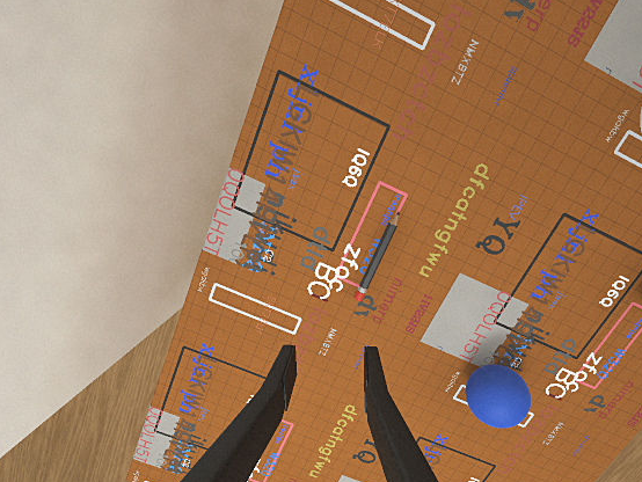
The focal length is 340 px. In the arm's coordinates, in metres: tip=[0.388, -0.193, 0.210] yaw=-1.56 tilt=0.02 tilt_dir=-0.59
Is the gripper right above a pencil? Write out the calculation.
Pencil: at (377, 257)
Going straight down, the gripper lands at: (342, 244)
Offset right in the picture: about 0.036 m
Offset up in the picture: about -0.012 m
Picture right, in the arm's axes = (cos(yaw), sin(yaw)) = (cos(-1.56), sin(-1.56)) = (0.011, -1.000)
Picture up, in the arm's axes = (-sin(yaw), cos(yaw)) = (1.000, 0.011)
Move = offset right * picture right + offset up * picture up = 0.036 * (0.011, -1.000) + (-0.012) * (1.000, 0.011) = (-0.012, -0.036) m
Target = tip + move = (0.388, -0.193) + (-0.012, -0.036) = (0.376, -0.229) m
Length of the move = sqrt((-0.012)^2 + (-0.036)^2) = 0.038 m
Lined up (within 0.02 m)? 0.038 >= 0.02, so no
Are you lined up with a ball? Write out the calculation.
Ball: at (497, 396)
Going straight down, the gripper lands at: (342, 244)
Offset right in the picture: about 0.159 m
Offset up in the picture: about -0.146 m
Picture right, in the arm's axes = (cos(yaw), sin(yaw)) = (cos(-1.56), sin(-1.56)) = (0.011, -1.000)
Picture up, in the arm's axes = (-sin(yaw), cos(yaw)) = (1.000, 0.011)
Move = offset right * picture right + offset up * picture up = 0.159 * (0.011, -1.000) + (-0.146) * (1.000, 0.011) = (-0.144, -0.161) m
Target = tip + move = (0.388, -0.193) + (-0.144, -0.161) = (0.244, -0.354) m
Length of the move = sqrt((-0.144)^2 + (-0.161)^2) = 0.216 m
Lined up (within 0.02 m)? 0.216 >= 0.02, so no
